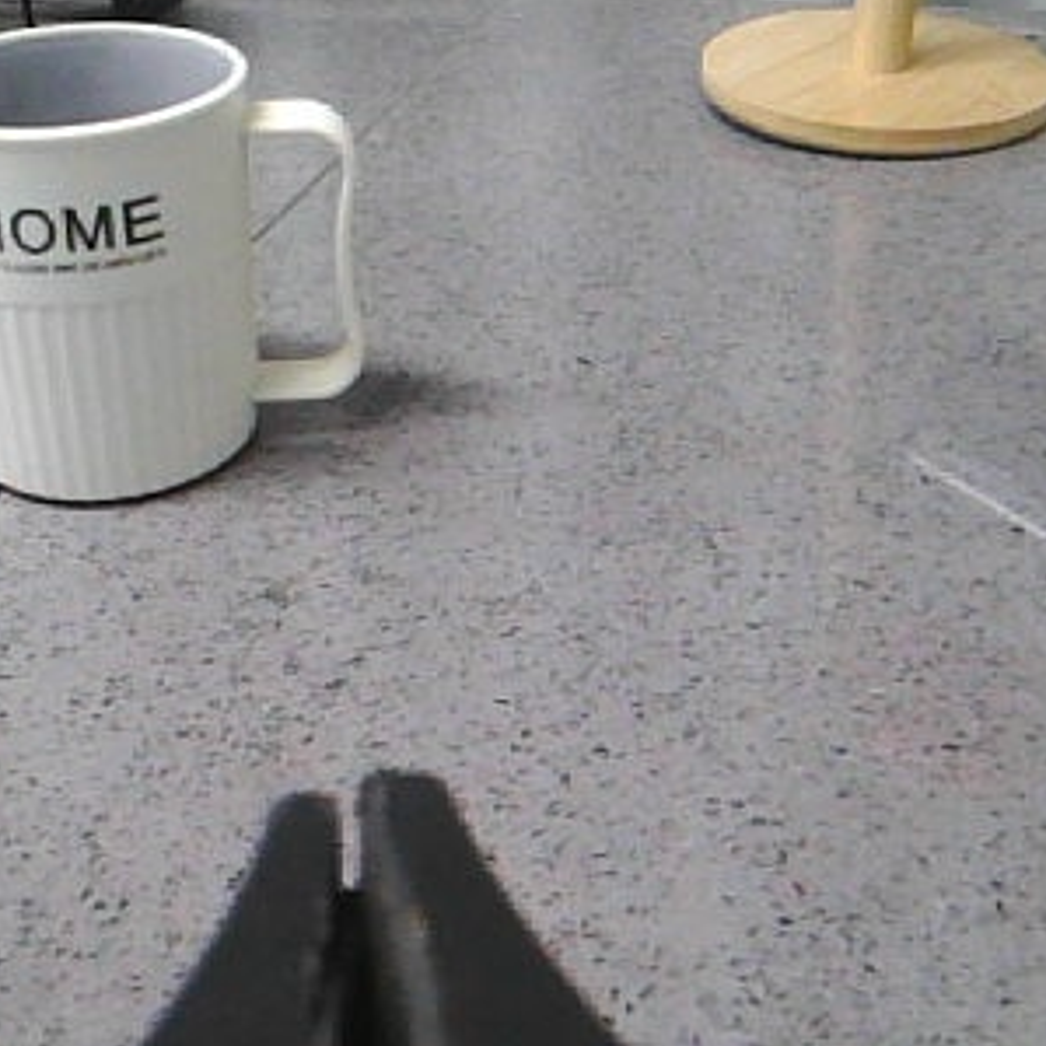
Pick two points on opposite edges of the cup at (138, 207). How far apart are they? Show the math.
Real size ≈ 11.5 cm
Edge pixels: (98, 26), (198, 477)
Size in the image = √((198 − 98)² + (477 − 26)²) = 462 px
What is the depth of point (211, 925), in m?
0.298
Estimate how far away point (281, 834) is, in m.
0.103
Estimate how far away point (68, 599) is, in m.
0.384
